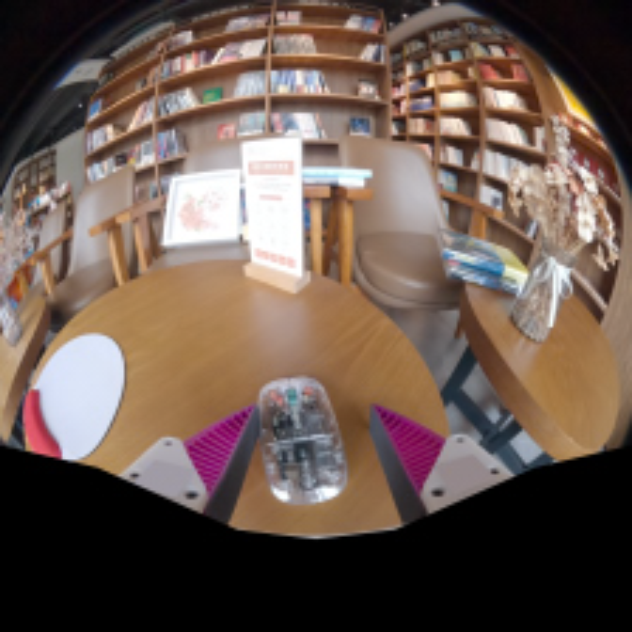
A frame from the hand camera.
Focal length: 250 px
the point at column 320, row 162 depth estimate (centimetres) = 176.3
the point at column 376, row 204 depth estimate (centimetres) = 88.8
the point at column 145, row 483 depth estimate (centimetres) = 5.6
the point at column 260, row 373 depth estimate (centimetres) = 24.1
